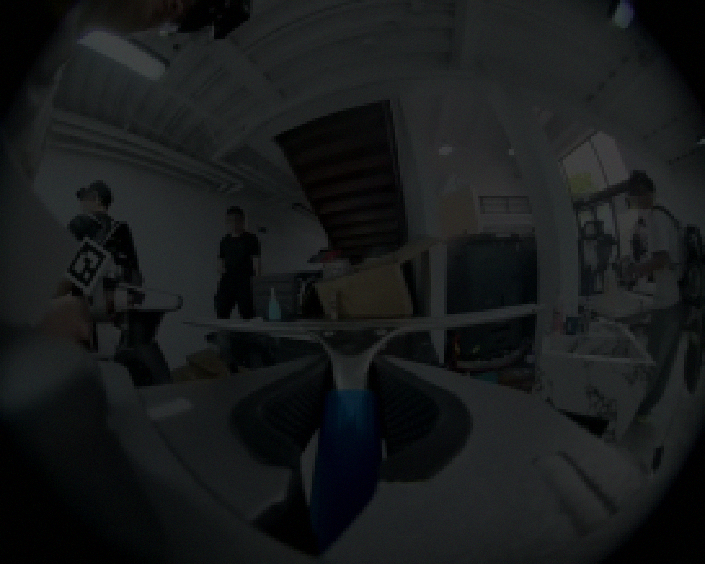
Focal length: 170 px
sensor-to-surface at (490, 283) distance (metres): 0.96
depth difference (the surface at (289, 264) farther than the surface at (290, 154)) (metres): 1.95
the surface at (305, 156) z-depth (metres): 1.69
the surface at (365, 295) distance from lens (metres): 0.93
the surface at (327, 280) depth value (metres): 1.16
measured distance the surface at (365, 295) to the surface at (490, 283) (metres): 0.88
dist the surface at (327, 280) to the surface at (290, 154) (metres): 1.68
